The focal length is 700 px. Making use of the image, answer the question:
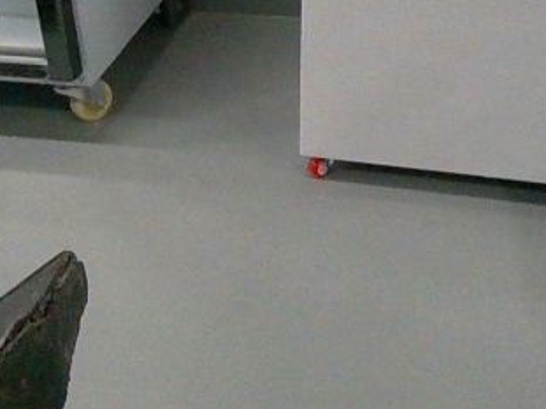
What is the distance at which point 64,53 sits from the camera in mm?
893

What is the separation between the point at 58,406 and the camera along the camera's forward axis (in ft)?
0.32

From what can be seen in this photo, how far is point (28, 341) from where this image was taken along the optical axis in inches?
3.32

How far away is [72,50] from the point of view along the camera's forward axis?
0.89 m
